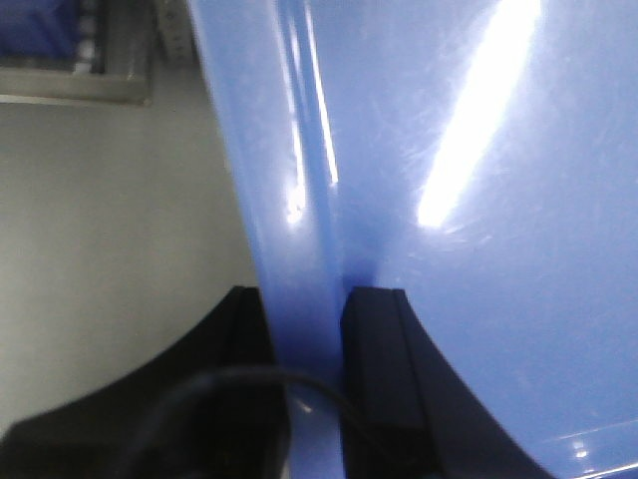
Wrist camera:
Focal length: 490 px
Compute the depth difference, the point at (x=238, y=98) minus the point at (x=448, y=450).
a) 2.1 centimetres
b) 4.6 centimetres
a
the camera and the point at (x=541, y=318) more than 10 centimetres apart?
a) No
b) Yes
b
what is distance between the point at (x=541, y=318) and the point at (x=622, y=423)
a) 11.6 centimetres
b) 21.4 centimetres
c) 39.2 centimetres
d) 6.3 centimetres
d
For this image, determine the depth of the point at (x=570, y=377).
a) 16.5 centimetres
b) 23.5 centimetres
c) 11.7 centimetres
a
how far away is the point at (x=622, y=423) from the camera in this shot
a) 11.5 centimetres
b) 7.4 centimetres
c) 17.8 centimetres
c
Say the depth of the point at (x=473, y=448).
a) 11.4 centimetres
b) 6.4 centimetres
c) 2.0 centimetres
d) 3.6 centimetres
b
Compute the depth of the point at (x=456, y=239) in camera coordinates.
a) 20.9 centimetres
b) 9.2 centimetres
c) 13.9 centimetres
c
If you measured straight from the point at (x=238, y=98) to the point at (x=570, y=377) with a ruler, what would you get?
a) 21.1 centimetres
b) 14.8 centimetres
c) 30.2 centimetres
b
